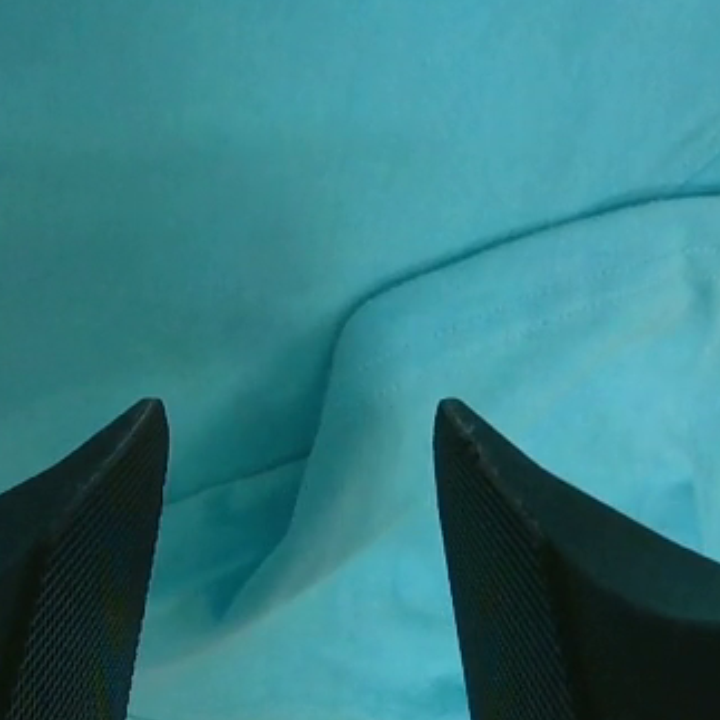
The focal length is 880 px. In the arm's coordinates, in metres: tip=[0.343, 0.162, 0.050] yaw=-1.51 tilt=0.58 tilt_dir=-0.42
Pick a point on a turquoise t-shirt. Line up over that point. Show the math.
Turquoise t-shirt: pixel (297, 103)
Going straight down, the gripper lands at: (249, 340)
Error right in the picture ≈ 0.010 m
Error up in the picture ≈ 0.048 m
Picture right, in the arm's axes = (cos(yaw), sin(yaw)) = (cos(-1.51), sin(-1.51)) = (0.061, -0.998)
Picture up, in the arm's axes = (-sin(yaw), cos(yaw)) = (0.998, 0.061)
Move = error right × picture right + error up × picture up = 0.010 × (0.061, -0.998) + 0.048 × (0.998, 0.061) = (0.049, -0.007) m
New position = tip + move = (0.343, 0.162) + (0.049, -0.007) = (0.392, 0.155) m
Length of the move = √(0.049² + (-0.007)²) = 0.049 m
Lined up before the move (within 0.02 m)? 0.049 ≥ 0.02, so no
